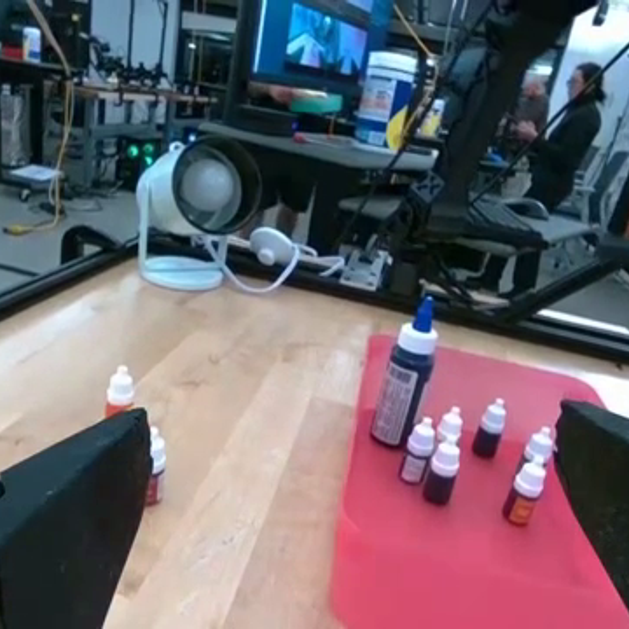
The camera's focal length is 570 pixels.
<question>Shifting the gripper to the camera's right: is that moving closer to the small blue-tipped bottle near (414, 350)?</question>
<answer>yes</answer>
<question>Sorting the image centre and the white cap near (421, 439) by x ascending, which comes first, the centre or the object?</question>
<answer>the centre</answer>
